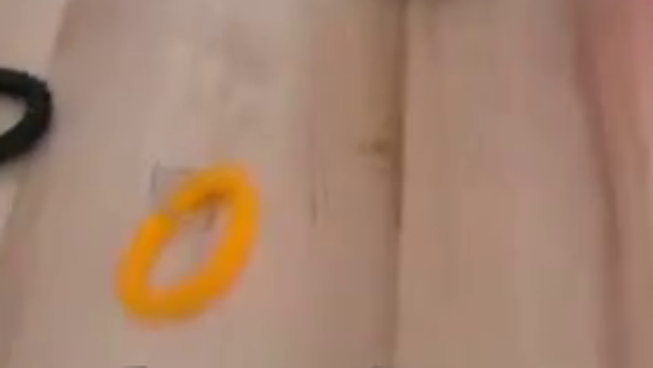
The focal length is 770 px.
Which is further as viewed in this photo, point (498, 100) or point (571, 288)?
point (498, 100)

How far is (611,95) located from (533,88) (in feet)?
0.10

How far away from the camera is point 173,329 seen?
248 millimetres

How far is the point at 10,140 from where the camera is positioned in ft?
0.87

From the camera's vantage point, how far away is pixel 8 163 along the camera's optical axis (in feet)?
0.88

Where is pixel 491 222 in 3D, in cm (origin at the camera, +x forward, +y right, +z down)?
(29.1, 5.8, 1.5)

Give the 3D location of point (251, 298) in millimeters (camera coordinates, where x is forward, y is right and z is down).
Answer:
(259, -26, 39)

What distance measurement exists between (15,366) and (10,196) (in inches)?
2.49

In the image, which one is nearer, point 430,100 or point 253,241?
point 253,241

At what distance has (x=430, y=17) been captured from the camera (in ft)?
1.10

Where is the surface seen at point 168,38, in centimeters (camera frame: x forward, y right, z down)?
(30.6, -6.4, -5.7)

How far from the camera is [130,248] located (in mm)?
259

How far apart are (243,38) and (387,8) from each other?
0.203 feet

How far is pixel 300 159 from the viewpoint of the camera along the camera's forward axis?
29.0 cm

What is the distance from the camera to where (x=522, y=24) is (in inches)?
13.42

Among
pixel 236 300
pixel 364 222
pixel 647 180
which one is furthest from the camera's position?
pixel 647 180

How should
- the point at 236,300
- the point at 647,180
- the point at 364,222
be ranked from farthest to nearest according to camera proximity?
the point at 647,180 > the point at 364,222 > the point at 236,300

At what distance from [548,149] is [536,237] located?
0.04 meters

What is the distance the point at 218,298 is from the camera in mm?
257

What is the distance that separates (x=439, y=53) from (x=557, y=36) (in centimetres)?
5.1

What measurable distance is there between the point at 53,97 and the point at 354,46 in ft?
0.40

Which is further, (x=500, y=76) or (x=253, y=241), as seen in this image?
(x=500, y=76)

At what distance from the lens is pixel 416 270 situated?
27.6cm
